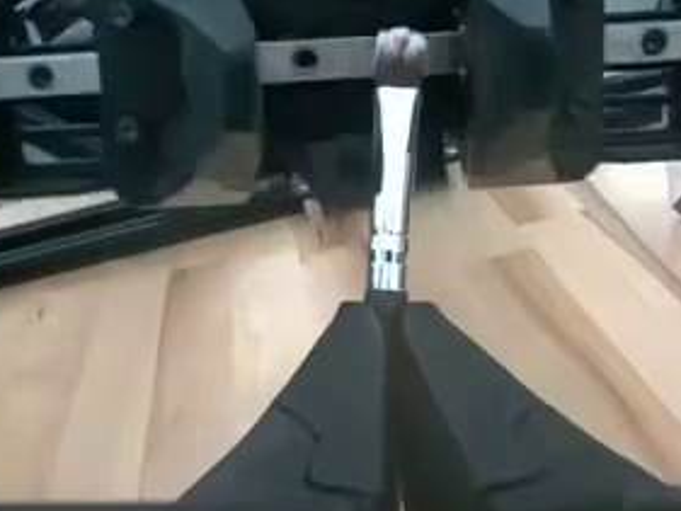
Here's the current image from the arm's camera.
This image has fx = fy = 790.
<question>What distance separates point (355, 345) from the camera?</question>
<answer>Approx. 0.091 metres</answer>
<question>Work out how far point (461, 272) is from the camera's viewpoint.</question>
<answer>Approx. 0.464 metres</answer>
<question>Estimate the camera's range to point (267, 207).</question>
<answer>Approx. 0.577 metres</answer>
